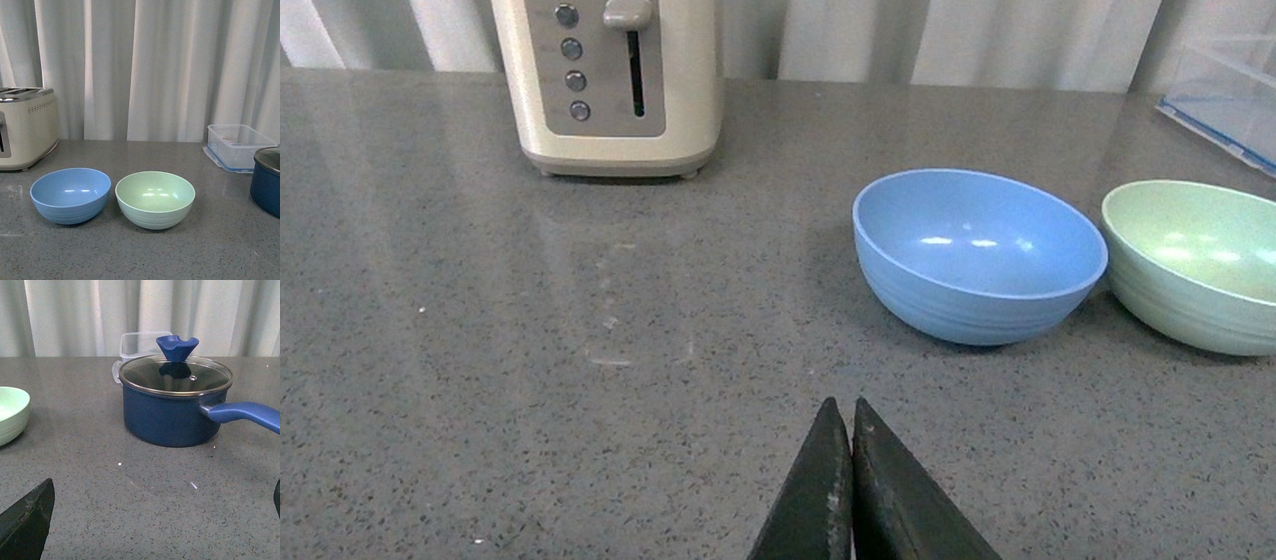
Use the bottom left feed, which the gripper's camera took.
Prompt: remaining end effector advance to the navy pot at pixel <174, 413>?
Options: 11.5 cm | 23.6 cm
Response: 23.6 cm

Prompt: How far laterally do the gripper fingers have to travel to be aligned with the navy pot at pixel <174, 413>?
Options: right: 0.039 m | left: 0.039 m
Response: right: 0.039 m

